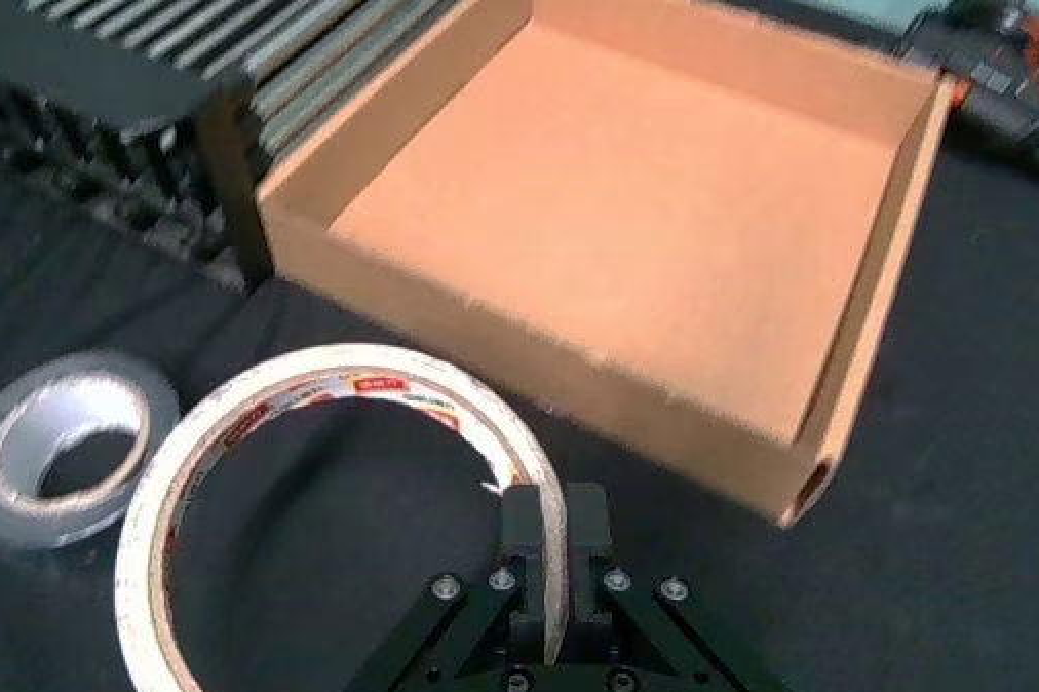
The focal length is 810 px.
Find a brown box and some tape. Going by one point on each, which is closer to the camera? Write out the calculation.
Brown box: pixel (627, 194), depth ≈ 33.3 cm
Tape: pixel (74, 399), depth ≈ 24.3 cm
Depths: 24.3 < 33.3
Closer to the camera: tape
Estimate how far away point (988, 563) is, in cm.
23.7
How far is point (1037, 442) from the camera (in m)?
0.264
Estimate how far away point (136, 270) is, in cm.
29.9
